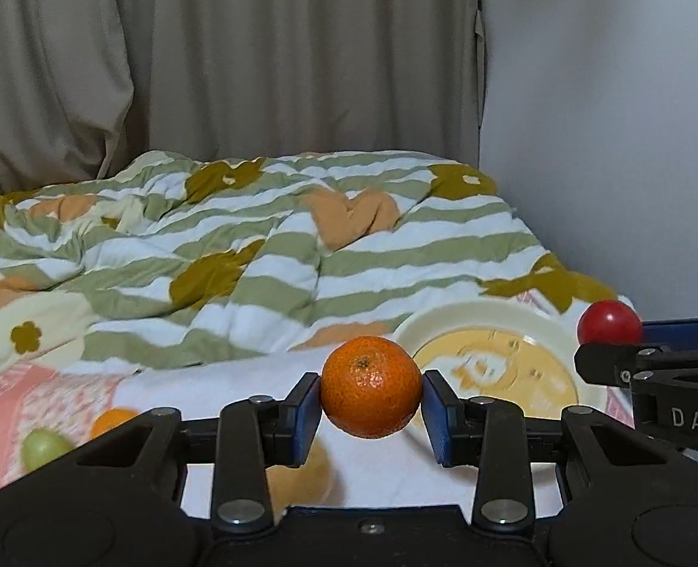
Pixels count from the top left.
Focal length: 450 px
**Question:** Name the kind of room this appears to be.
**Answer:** a bedroom

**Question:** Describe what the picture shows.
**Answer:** A black gripper holds an orange citrus fruit above a white surface with a plate and other round items, while a second gripper at the right holds a small red ball-like item, with a patterned quilt and curtains behind.

**Question:** Can you tell if pixel (100, 64) is closer to the camera than the mandarin at (370, 387)?
**Answer:** no

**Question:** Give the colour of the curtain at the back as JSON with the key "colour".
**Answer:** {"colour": "grey-brown"}

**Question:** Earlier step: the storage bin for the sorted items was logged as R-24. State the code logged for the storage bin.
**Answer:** R-24

**Question:** Find which of the cream plate at (547, 329) and the green fruit at (42, 450) lies farther from the camera.
**Answer:** cream plate

**Question:** please estimate depth for the red tomato at (610, 321)
(in centimeters)
**Answer:** 17.1

**Question:** At what distance from the camera does the spot at (230, 383) appear, in centimeters?
**Answer:** 40.2

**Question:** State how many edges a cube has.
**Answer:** A cube has twelve edges.

